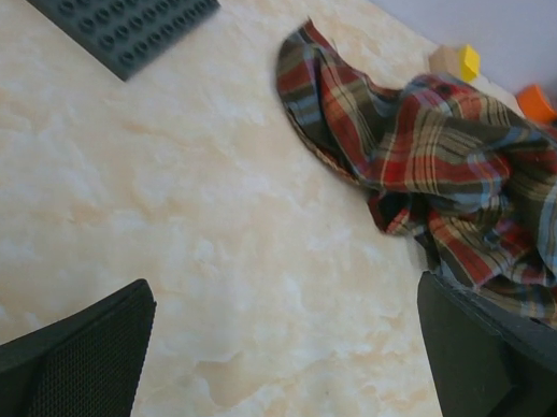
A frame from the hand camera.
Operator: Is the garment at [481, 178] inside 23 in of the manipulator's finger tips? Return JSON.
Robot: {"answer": true}
